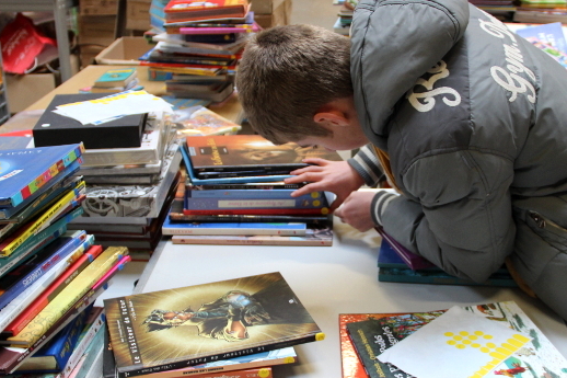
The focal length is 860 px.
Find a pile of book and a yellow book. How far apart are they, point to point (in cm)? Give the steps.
Pile of book: at (246, 194), depth ≈ 173.5 cm
Yellow book: at (68, 297), depth ≈ 136.8 cm
Offset in the image plane ≈ 28.8 cm
Depth offset = 173.5 - 136.8 = 36.7 cm
Distance = √(offset in the image plane² + depth offset²) = √(28.8² + 36.7²) = 46.7 cm
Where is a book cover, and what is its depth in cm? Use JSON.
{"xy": [259, 239], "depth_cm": 170.9}
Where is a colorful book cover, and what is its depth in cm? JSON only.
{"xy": [249, 153], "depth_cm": 183.1}
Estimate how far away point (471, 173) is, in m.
1.368
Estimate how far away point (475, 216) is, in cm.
141.7
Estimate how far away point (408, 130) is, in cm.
138.2
